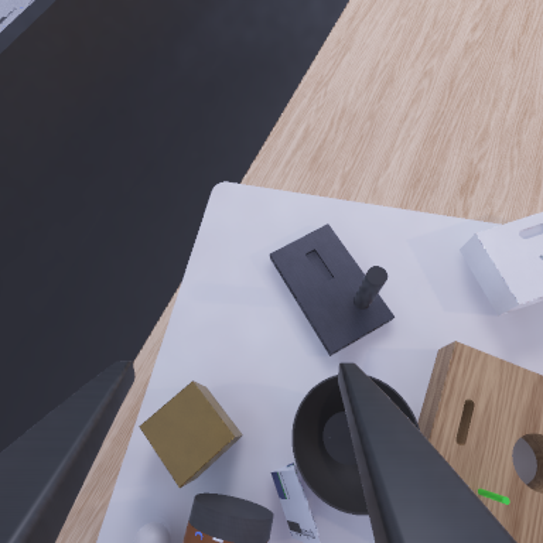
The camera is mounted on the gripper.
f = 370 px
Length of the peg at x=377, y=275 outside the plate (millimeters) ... 67 mm
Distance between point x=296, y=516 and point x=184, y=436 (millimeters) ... 105 mm
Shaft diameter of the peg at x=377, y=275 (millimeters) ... 17 mm
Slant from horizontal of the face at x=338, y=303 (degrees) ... 0°
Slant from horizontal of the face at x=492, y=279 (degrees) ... 89°
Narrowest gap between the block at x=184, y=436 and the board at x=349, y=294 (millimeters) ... 107 mm
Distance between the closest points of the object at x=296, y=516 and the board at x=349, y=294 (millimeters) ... 98 mm
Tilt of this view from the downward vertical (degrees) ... 23°
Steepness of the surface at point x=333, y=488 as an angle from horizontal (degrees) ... 61°
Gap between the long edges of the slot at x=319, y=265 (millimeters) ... 12 mm
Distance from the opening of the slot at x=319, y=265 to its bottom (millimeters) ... 4 mm
